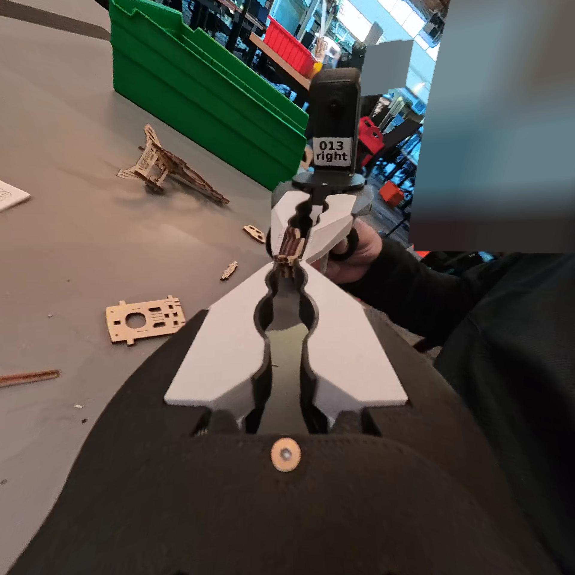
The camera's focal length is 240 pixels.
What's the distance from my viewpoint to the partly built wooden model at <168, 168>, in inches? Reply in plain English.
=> From the lens, the partly built wooden model at <168, 168> is about 10.2 in away.
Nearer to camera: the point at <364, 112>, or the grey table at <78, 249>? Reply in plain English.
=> Of the point at <364, 112> and the grey table at <78, 249>, nearest the camera position is the grey table at <78, 249>.
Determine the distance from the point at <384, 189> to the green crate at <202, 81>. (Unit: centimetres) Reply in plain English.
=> The segment joining the point at <384, 189> and the green crate at <202, 81> has a length of 497.9 cm.
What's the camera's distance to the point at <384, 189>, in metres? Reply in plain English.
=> The point at <384, 189> is at a depth of 4.609 m.
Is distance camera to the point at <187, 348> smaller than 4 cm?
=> nope
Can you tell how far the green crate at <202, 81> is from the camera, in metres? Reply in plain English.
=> From the lens, the green crate at <202, 81> is about 0.320 m away.
